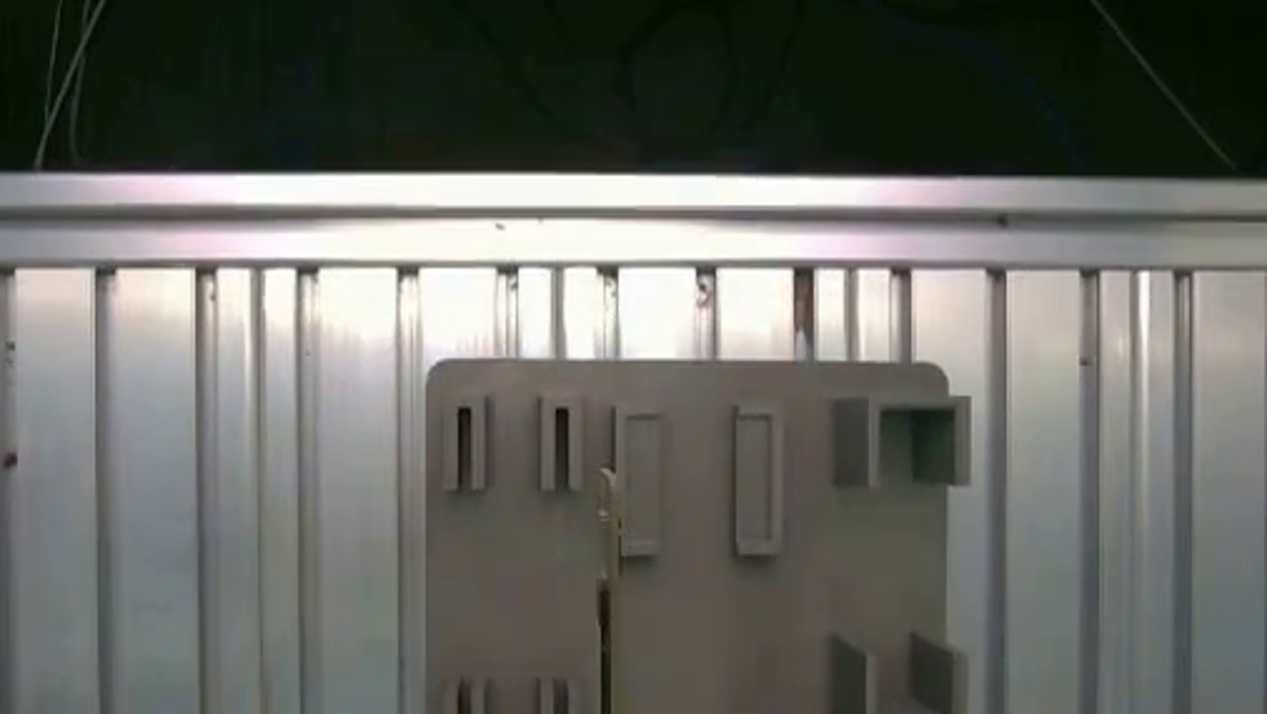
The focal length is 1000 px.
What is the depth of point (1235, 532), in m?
0.407
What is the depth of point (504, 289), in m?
0.400
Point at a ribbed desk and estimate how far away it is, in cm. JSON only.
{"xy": [128, 567], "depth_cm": 39.2}
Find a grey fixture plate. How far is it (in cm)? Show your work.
Location: (757, 642)
Opposite edges: (427, 624), (943, 629)
Size in the image = sqrt((943 - 427)**2 + (629 - 624)**2) = 516 px
Physical size ~ 20.5 cm
Distance = focal length * physical size / size in the image = 1000 * 20.5 / 516 = 39.7 cm
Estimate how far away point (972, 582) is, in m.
0.403
